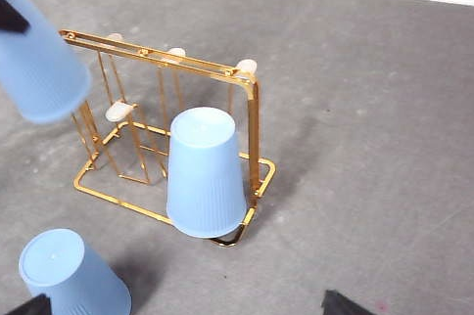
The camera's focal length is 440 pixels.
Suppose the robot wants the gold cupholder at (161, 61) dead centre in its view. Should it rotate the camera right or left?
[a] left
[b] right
a
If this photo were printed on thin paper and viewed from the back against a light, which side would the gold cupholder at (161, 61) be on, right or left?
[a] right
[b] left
a
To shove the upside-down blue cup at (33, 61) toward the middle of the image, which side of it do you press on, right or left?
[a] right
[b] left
b
